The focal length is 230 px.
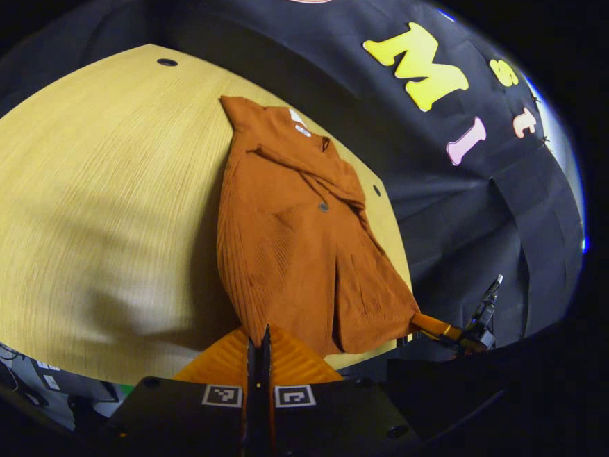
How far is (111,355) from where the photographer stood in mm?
105

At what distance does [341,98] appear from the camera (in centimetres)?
59.3

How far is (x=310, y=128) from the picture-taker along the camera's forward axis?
0.661m

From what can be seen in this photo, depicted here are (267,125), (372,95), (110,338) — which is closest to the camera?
(110,338)

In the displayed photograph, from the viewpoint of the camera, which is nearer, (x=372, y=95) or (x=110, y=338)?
(x=110, y=338)

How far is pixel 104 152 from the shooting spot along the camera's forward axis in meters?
0.165

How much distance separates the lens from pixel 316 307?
11.36 inches

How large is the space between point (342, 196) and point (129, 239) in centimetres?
42.4

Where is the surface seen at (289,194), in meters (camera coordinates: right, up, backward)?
(-0.023, 0.064, -0.364)

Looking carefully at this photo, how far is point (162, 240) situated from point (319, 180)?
0.341 metres

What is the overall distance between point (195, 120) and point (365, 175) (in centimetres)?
69.4

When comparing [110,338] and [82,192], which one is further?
[82,192]

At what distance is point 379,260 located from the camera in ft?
1.618

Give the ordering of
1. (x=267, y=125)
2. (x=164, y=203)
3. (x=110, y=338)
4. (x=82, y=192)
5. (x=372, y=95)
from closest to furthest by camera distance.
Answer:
(x=110, y=338), (x=82, y=192), (x=164, y=203), (x=267, y=125), (x=372, y=95)

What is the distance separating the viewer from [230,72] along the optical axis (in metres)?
0.488

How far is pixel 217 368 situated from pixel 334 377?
2.31 inches

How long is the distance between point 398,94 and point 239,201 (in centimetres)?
68.4

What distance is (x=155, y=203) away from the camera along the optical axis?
0.201 m

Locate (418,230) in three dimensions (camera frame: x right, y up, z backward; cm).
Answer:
(67.2, -1.1, -118.3)

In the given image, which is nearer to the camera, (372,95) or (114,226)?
(114,226)

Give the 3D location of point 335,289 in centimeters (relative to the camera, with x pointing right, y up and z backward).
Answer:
(5.1, -11.0, -34.1)

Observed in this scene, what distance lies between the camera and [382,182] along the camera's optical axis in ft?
3.349

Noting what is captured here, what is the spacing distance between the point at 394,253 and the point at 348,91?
0.621 metres
